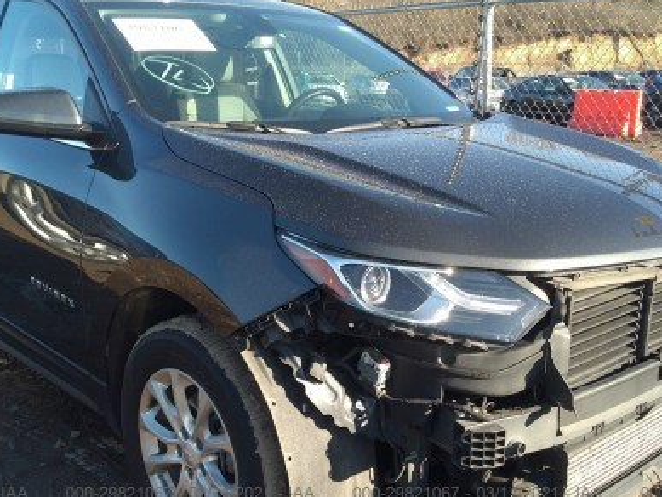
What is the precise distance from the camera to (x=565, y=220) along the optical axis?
92.2 inches

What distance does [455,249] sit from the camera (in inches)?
85.5

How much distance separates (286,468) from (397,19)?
767 centimetres

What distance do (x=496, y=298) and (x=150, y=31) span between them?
1867 millimetres

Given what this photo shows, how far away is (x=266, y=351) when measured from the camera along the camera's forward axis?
2.32 m

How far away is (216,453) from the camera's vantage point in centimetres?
254

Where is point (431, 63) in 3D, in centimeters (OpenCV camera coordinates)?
(117, -214, 973)

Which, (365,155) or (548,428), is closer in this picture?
(548,428)

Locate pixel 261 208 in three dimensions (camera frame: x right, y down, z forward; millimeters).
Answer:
(-197, -112, 2360)

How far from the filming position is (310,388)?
86.5 inches

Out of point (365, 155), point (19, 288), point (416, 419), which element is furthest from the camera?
point (19, 288)

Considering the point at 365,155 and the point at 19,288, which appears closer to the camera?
the point at 365,155

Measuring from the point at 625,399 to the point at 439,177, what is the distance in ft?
2.81

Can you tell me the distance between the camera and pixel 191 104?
3043mm

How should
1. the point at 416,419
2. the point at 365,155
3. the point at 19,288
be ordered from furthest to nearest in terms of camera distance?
the point at 19,288 → the point at 365,155 → the point at 416,419

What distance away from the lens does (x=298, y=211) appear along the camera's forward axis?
229 cm

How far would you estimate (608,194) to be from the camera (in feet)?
8.47

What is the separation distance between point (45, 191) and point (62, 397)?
1.44 m

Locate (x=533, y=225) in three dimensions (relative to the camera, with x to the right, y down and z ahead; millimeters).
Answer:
(557, -63, 2283)

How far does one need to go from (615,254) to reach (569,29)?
627 centimetres

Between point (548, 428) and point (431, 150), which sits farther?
point (431, 150)

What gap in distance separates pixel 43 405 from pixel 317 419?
2276 millimetres

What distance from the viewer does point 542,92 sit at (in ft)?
36.1
